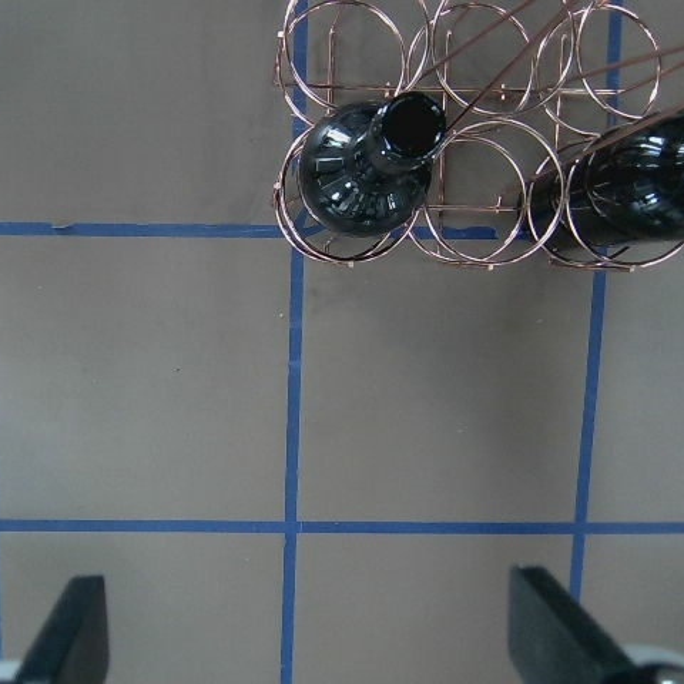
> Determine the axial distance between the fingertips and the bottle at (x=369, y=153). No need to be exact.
13 centimetres
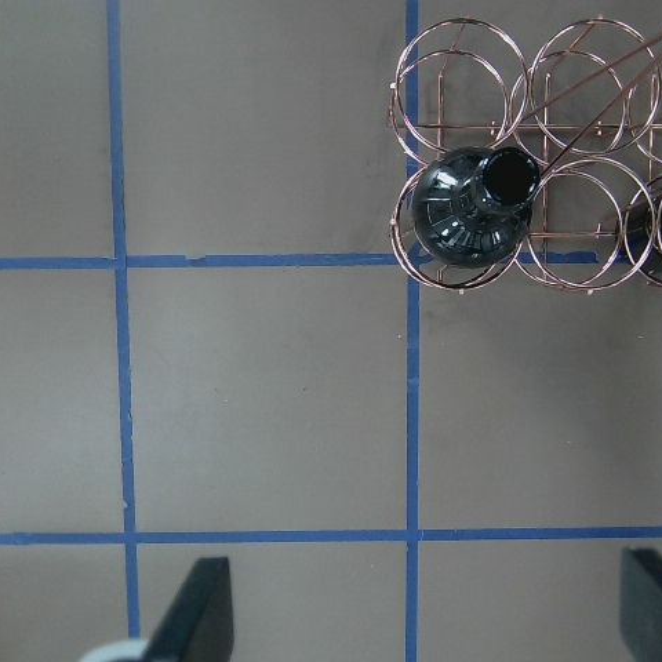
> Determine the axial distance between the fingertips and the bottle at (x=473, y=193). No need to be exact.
15 centimetres
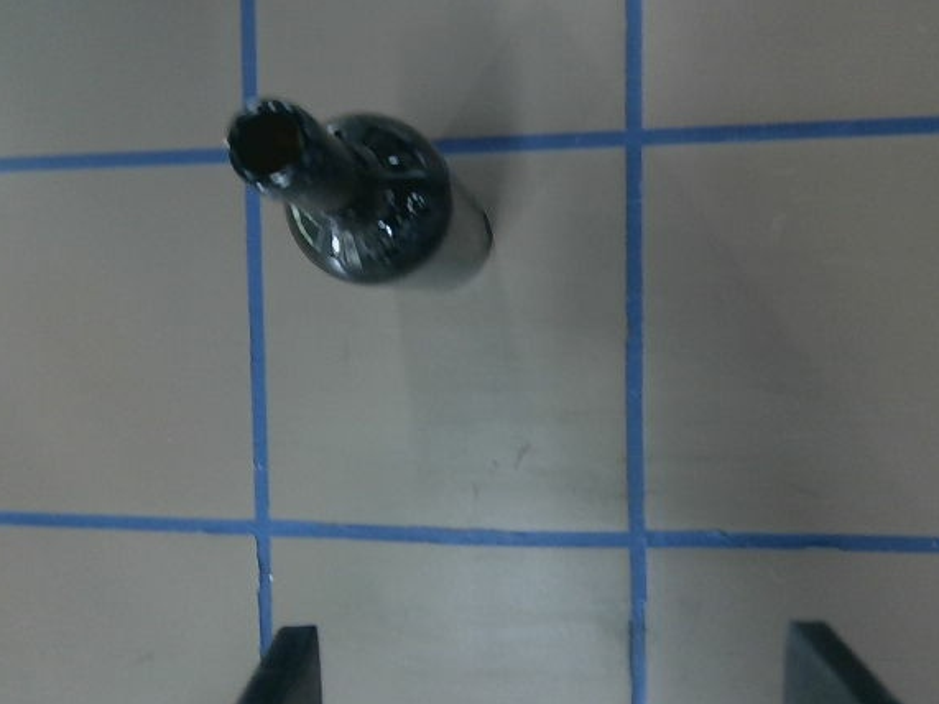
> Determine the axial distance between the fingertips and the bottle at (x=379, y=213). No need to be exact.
14 centimetres
